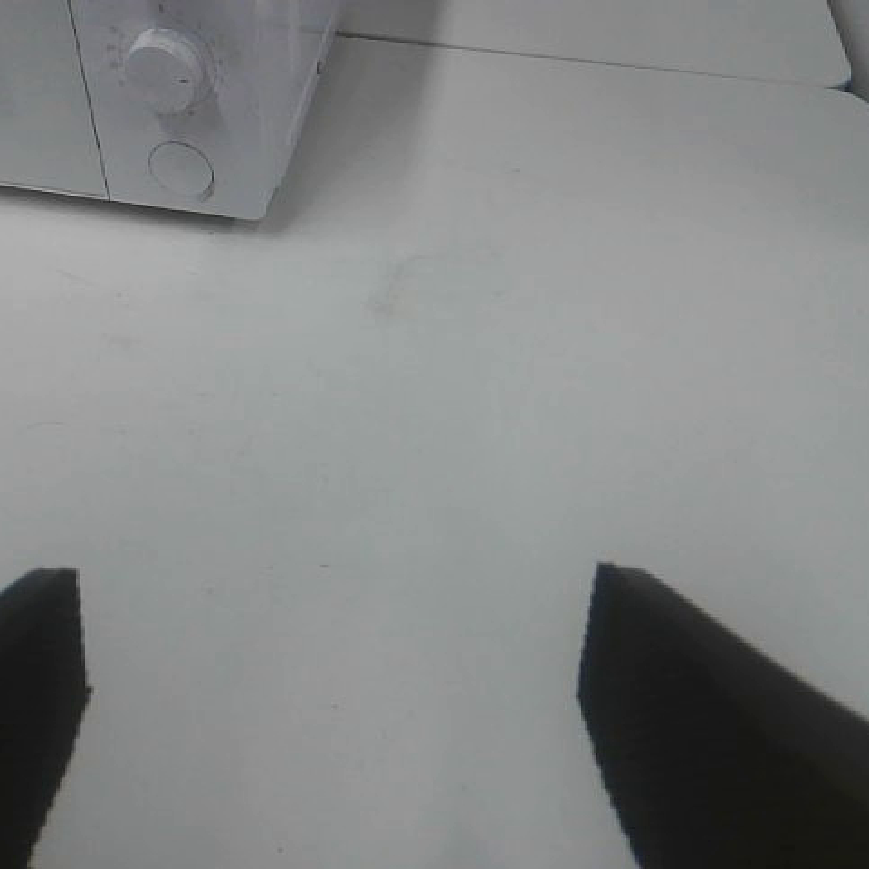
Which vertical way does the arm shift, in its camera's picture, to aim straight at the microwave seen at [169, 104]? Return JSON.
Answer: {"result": "up"}
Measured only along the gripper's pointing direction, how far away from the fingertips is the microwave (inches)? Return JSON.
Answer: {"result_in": 14.8}
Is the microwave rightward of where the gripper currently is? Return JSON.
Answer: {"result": false}
